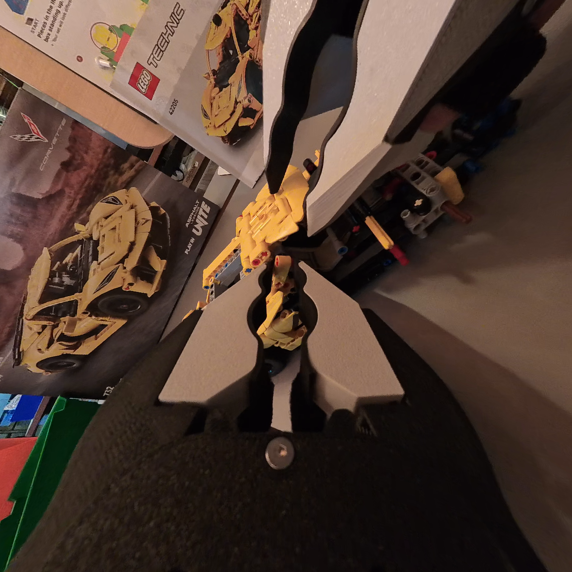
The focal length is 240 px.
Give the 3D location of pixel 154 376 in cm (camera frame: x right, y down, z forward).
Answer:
(-3.8, 2.6, 6.9)

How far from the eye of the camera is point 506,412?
0.10 meters

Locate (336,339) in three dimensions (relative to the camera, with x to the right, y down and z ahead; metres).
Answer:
(0.017, 0.018, 0.082)

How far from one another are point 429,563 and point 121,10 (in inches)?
19.99

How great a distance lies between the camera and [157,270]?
398 mm

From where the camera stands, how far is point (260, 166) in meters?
0.35

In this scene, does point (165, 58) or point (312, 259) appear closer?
point (312, 259)

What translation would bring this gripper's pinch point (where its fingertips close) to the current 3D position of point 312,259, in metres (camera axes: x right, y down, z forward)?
(0.018, -0.003, 0.007)

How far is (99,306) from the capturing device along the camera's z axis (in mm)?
367

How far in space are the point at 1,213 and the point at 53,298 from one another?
11.7cm

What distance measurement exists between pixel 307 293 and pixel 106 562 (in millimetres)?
87

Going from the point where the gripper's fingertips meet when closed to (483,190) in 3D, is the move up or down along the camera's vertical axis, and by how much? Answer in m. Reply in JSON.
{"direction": "up", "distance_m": 0.038}

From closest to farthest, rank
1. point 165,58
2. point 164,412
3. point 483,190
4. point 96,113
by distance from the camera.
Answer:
point 164,412
point 483,190
point 165,58
point 96,113

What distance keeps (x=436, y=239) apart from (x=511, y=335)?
2.45 inches

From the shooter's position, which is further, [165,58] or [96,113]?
[96,113]

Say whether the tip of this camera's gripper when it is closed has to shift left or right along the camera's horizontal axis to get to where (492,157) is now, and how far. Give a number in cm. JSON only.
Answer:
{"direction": "right", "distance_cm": 11.5}

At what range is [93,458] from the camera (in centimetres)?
5.2

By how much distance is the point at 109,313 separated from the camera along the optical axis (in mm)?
376

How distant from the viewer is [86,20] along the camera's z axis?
0.29m

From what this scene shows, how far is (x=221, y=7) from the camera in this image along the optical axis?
0.934 ft

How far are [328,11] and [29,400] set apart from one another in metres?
2.48

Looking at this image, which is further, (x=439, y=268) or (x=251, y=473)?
(x=439, y=268)

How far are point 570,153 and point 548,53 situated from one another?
0.07 meters

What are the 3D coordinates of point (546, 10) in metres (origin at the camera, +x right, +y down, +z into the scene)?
(0.077, -0.081, 0.071)

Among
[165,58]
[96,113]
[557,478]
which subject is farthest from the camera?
[96,113]

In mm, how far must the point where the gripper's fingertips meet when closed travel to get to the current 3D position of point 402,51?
105

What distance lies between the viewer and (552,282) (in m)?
0.10
